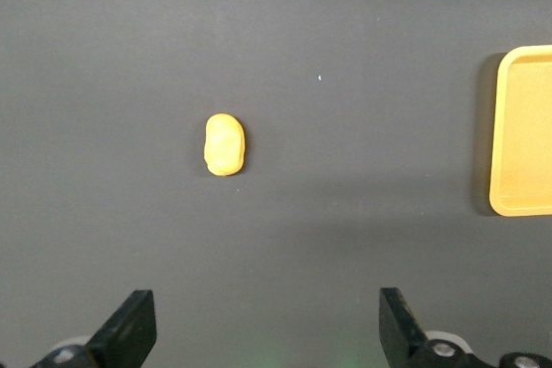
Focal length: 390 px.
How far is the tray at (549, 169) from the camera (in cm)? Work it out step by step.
Real span ≈ 25.7 cm
Edge pixels: (548, 46), (548, 213)
Span in the image = 213 − 46 = 167 px
Distance from the camera = focal length × real span / span in the image = 390 × 25.7 / 167 = 60.0 cm
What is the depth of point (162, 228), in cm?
64.2
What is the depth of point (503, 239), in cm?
65.4
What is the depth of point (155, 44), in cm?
57.6
